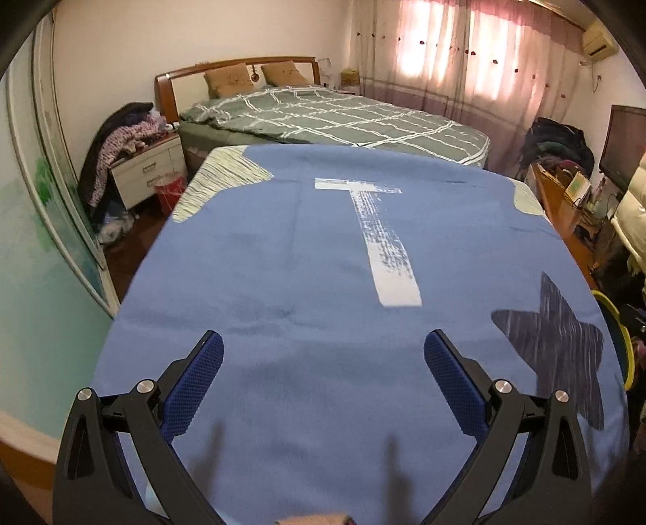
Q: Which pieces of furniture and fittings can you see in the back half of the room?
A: A bed, nightstand, curtains, air conditioner and desk.
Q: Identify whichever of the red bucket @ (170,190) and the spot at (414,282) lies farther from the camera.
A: the red bucket @ (170,190)
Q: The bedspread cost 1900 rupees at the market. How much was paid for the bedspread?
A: 1900 rupees.
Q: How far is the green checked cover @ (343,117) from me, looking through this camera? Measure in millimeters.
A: roughly 1397 millimetres
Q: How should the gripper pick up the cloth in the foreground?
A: Pinch an edge gently and lift slowly.
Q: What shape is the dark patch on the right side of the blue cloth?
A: It is a five-pointed star.
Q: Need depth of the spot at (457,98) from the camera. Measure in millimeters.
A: roughly 2077 millimetres
